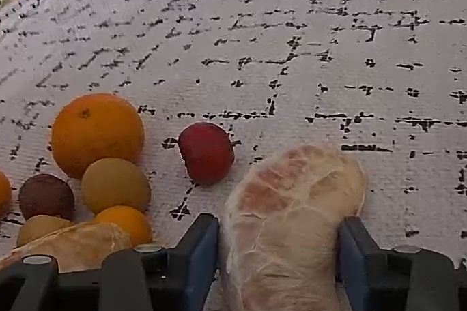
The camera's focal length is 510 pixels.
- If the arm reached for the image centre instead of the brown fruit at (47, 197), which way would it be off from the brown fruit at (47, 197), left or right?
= right
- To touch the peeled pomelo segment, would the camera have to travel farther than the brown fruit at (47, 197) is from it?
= no
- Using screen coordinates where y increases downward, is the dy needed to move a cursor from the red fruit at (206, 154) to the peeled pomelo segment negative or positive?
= positive
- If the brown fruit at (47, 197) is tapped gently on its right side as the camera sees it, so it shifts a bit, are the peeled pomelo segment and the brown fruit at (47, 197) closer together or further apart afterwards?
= further apart
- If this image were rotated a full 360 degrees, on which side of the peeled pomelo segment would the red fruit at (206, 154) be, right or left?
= left
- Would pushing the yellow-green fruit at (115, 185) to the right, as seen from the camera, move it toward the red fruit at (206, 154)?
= yes
